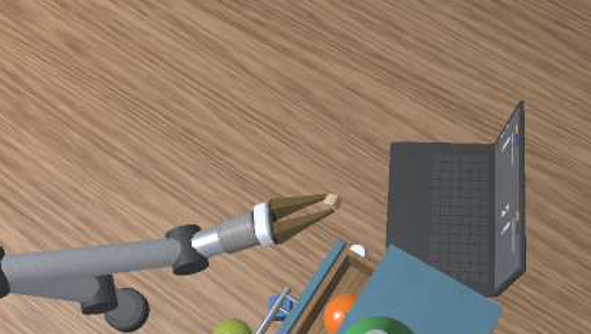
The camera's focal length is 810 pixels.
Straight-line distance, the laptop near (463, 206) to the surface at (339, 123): 0.32 meters.
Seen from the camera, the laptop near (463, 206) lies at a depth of 1.59 meters.
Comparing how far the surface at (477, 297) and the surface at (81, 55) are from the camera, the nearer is the surface at (477, 297).
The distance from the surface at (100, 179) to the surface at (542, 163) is 0.92 meters.
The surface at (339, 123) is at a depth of 1.71 meters.
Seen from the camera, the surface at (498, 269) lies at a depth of 1.50 meters.
